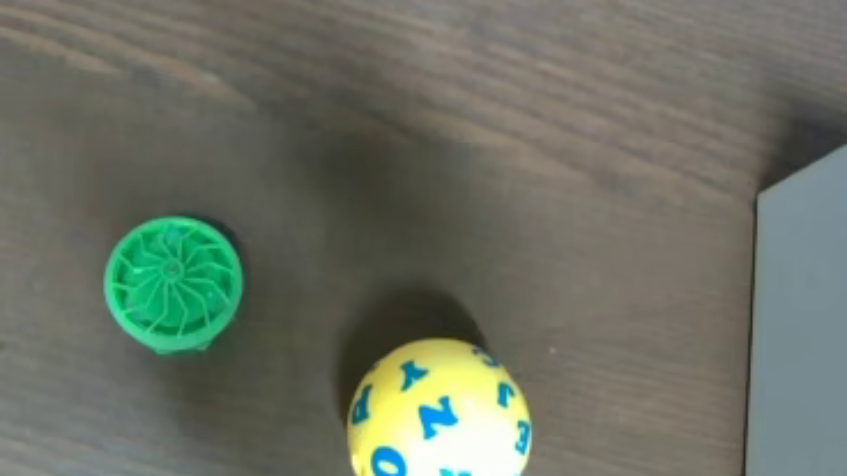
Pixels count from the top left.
Q: Straight-line distance, the green toy at pixel (173, 272) to the yellow ball at pixel (440, 431)? In mm, please. Tell me briefly.
A: Around 116 mm, point to point.
Q: How wide should I open the fingers to get around the green toy? In mm, please. Tell me briefly.
A: roughly 52 mm
Q: quick check: the green toy or the yellow ball closer to cam? Tell me briefly.
A: the yellow ball
